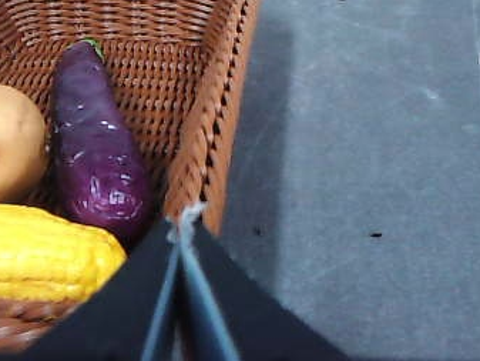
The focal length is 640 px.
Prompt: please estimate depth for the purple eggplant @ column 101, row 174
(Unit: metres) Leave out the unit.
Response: 0.251

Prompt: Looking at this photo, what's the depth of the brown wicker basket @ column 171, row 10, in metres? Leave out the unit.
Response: 0.409

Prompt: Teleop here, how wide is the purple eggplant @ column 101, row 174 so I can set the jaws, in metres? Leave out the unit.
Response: 0.033

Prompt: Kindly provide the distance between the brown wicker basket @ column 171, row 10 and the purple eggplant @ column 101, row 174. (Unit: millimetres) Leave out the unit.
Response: 182

